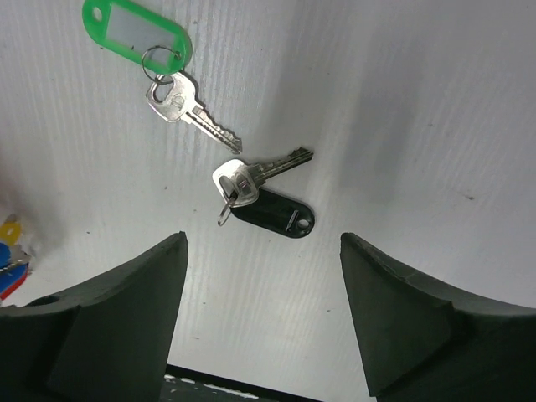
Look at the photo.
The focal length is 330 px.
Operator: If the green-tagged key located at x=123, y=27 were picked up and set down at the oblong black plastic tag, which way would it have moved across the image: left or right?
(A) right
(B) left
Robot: (A)
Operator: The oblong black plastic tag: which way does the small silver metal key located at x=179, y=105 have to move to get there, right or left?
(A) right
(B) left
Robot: (A)
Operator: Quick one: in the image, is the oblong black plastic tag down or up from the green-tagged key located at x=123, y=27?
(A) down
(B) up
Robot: (A)
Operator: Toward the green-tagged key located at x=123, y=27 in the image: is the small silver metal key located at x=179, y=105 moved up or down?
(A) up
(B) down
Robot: (A)
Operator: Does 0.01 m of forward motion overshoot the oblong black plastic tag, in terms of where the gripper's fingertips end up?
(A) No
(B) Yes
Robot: (A)
